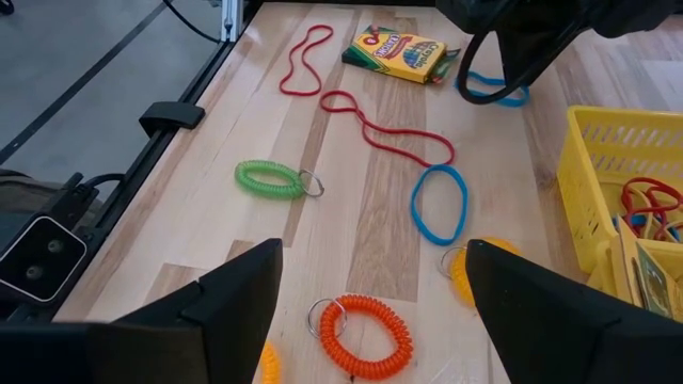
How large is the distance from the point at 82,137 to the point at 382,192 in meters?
1.839

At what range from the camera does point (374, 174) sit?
0.286 meters

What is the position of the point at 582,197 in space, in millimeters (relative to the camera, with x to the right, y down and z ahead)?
(150, 3, 215)

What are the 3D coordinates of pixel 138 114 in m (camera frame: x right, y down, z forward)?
(-0.992, -0.384, 1.682)

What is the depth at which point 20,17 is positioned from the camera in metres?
2.378

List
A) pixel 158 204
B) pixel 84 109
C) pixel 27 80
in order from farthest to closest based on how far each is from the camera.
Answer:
1. pixel 27 80
2. pixel 84 109
3. pixel 158 204

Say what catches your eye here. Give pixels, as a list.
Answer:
- orange coil ring [361,333]

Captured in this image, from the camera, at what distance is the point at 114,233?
0.262m

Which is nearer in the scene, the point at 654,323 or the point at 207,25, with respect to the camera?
the point at 654,323

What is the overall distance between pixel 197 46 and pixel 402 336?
2.278m

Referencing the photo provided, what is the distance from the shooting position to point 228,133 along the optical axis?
1.065ft

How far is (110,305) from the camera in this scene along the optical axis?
22.7cm

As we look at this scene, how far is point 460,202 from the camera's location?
265 millimetres

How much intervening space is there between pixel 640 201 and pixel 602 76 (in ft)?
0.556

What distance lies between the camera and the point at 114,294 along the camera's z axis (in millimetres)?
232

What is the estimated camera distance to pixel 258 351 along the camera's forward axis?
0.283 ft

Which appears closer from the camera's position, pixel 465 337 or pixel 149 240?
pixel 465 337

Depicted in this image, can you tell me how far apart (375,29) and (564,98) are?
0.710ft
